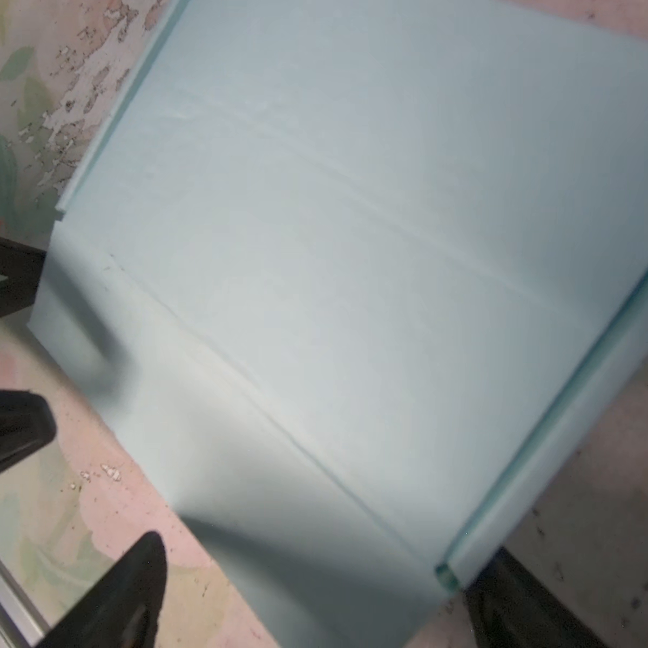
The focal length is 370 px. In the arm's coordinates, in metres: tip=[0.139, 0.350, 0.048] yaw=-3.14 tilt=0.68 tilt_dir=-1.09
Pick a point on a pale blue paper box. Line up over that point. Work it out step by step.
Pale blue paper box: pixel (369, 252)
Spot straight below the gripper: (303, 548)
Error right in the image ≈ 0.021 m
Error up in the image ≈ 0.068 m
Image right, in the arm's axes = (cos(yaw), sin(yaw)) = (cos(-3.14), sin(-3.14)) = (-1.000, -0.002)
Image up, in the arm's axes = (-sin(yaw), cos(yaw)) = (0.002, -1.000)
Move = error right * image right + error up * image up = 0.021 * (-1.000, -0.002) + 0.068 * (0.002, -1.000) = (-0.021, -0.068) m
Goal = tip + move = (0.139, 0.350) + (-0.021, -0.068) = (0.118, 0.282) m
Distance to move = sqrt((-0.021)^2 + (-0.068)^2) = 0.071 m
Lined up before moving (within 0.02 m)? 0.071 >= 0.02, so no
